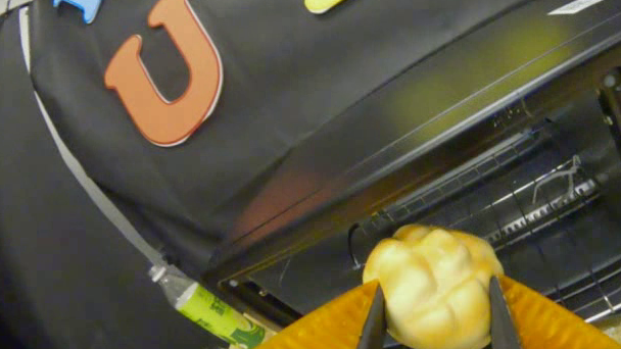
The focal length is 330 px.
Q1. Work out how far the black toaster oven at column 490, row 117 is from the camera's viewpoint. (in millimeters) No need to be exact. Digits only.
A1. 108

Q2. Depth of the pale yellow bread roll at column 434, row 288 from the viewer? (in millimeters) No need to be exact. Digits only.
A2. 123

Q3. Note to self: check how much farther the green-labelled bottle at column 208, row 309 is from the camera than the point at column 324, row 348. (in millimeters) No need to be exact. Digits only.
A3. 315

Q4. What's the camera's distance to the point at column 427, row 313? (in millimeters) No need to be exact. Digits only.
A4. 116

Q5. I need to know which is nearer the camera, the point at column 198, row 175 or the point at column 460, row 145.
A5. point at column 460, row 145

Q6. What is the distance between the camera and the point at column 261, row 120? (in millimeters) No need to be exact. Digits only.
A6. 570

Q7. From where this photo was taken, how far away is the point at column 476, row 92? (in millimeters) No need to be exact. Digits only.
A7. 128

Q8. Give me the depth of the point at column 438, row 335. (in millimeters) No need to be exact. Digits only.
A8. 111

